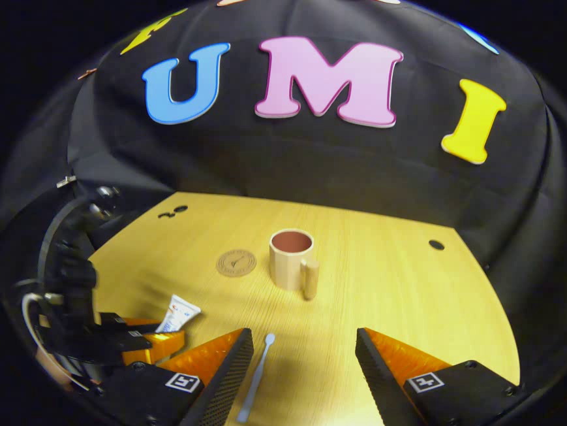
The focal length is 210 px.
How wide is the tan cup, so I know how far to open the claw? 0.074 meters
What's the 3D distance the tan cup @ (290, 242) to the round coaster @ (237, 262)? 0.134 meters
Which of the white toothbrush or the round coaster is the shorter distance from the camera? the white toothbrush
